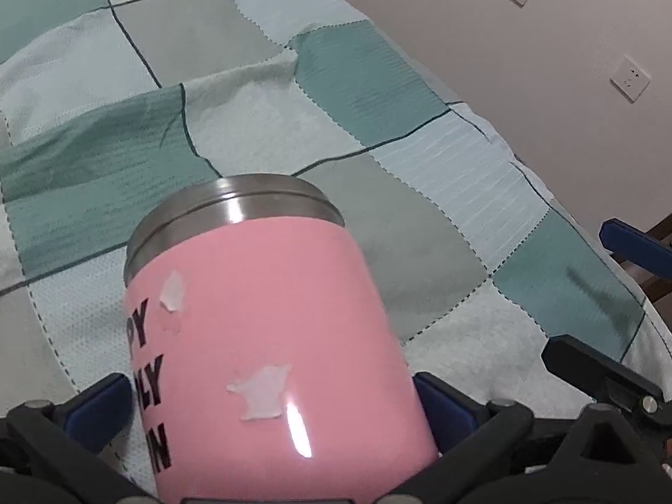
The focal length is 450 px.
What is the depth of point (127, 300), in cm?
12.6
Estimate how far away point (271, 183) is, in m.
0.127
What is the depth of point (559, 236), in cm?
25.2
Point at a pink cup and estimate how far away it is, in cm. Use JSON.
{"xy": [274, 385], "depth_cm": 9.7}
